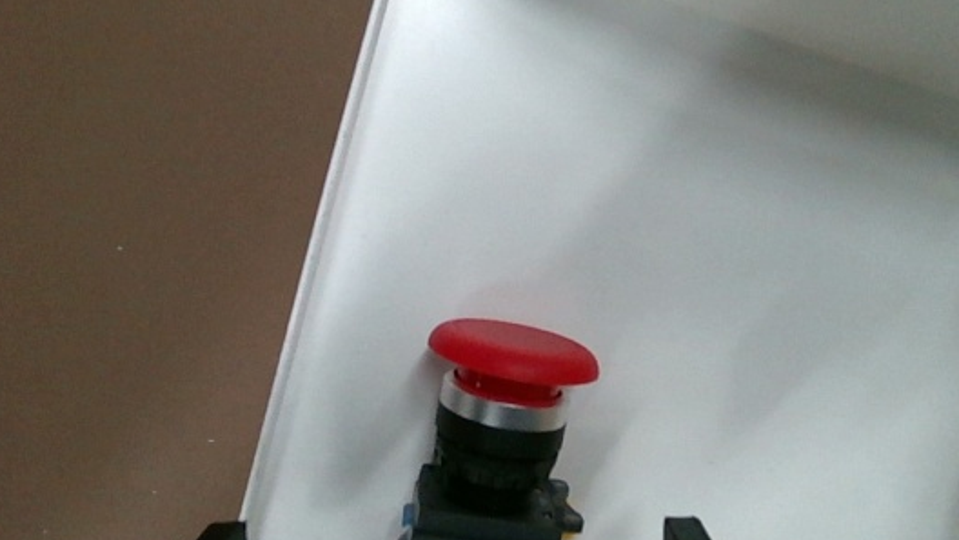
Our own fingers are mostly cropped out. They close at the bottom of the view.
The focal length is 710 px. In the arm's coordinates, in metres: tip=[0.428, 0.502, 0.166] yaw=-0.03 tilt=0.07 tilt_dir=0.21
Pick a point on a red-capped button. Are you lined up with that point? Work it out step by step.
Red-capped button: at (493, 455)
Going straight down, the gripper lands at: (455, 531)
Offset right in the picture ≈ 0.008 m
Offset up in the picture ≈ 0.023 m
Picture right, in the arm's axes = (cos(yaw), sin(yaw)) = (cos(-0.03), sin(-0.03)) = (1.000, -0.030)
Picture up, in the arm's axes = (-sin(yaw), cos(yaw)) = (0.030, 1.000)
Move = offset right * picture right + offset up * picture up = 0.008 * (1.000, -0.030) + 0.023 * (0.030, 1.000) = (0.009, 0.023) m
Goal = tip + move = (0.428, 0.502) + (0.009, 0.023) = (0.437, 0.525) m
Distance to move = sqrt(0.009^2 + 0.023^2) = 0.025 m
Lined up (within 0.02 m)? 0.025 >= 0.02, so no
